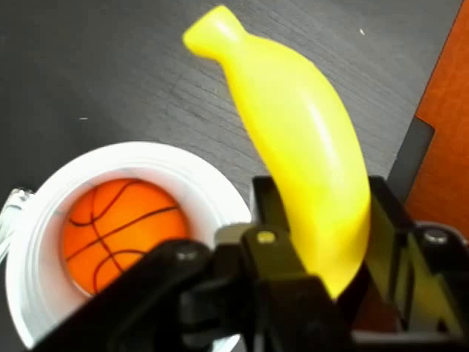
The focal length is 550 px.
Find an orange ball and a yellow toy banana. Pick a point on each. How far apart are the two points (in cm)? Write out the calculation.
Orange ball: at (125, 216), depth ≈ 26.6 cm
Yellow toy banana: at (290, 108), depth ≈ 15.4 cm
Gap across the image ≈ 7.9 cm
Depth gap = 26.6 - 15.4 = 11.2 cm
Straight-line distance = √(gap across the image² + depth gap²) = √(7.9² + 11.2²) = 13.7 cm
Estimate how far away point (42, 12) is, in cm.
32.2
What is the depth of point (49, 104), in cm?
32.1
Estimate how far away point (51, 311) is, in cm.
22.4
